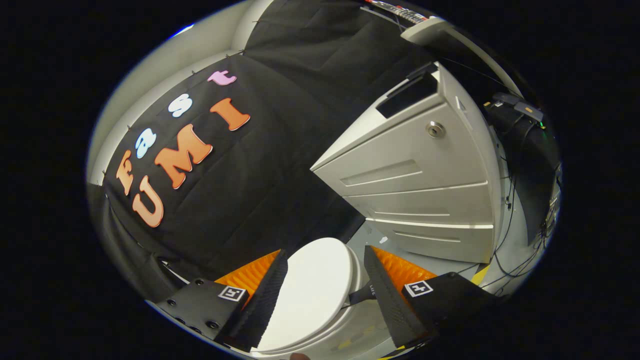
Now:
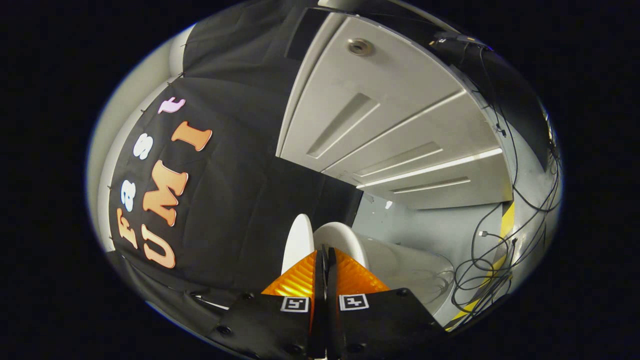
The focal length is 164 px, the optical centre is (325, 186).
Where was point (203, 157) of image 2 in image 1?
[233, 137]
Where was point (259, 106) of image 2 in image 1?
[303, 110]
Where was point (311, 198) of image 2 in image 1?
[316, 211]
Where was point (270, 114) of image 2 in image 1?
[310, 121]
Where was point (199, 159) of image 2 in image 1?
[228, 138]
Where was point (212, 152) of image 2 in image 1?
[243, 137]
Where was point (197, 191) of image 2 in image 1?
[215, 166]
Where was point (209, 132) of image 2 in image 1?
[247, 116]
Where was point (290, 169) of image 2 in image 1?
[307, 178]
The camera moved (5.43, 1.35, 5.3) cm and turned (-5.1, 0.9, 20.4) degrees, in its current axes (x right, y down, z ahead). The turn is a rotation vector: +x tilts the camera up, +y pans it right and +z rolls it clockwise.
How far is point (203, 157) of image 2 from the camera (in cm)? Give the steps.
Match in image 1: (233, 137)
Lens distortion: too large to triangulate
Depth by eye ≈ 78.3 cm
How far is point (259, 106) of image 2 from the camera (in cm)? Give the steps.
Match in image 1: (303, 110)
Lens distortion: too large to triangulate
Depth by eye ≈ 92.4 cm
